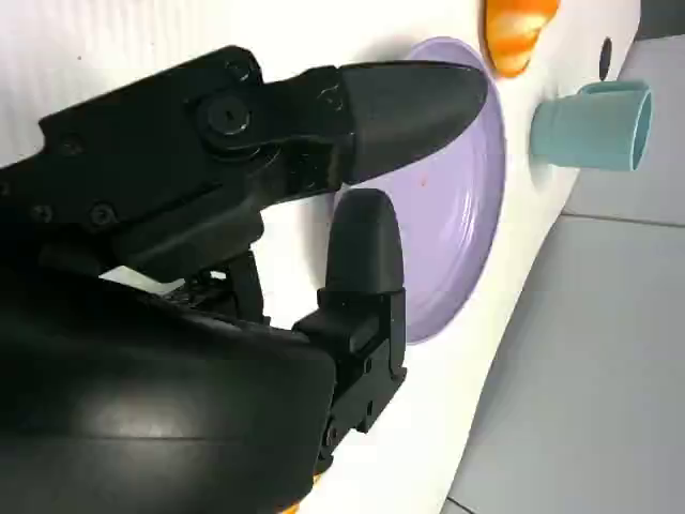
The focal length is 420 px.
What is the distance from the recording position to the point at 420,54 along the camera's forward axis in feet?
0.78

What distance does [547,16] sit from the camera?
11.56 inches

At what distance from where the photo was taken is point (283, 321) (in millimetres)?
229
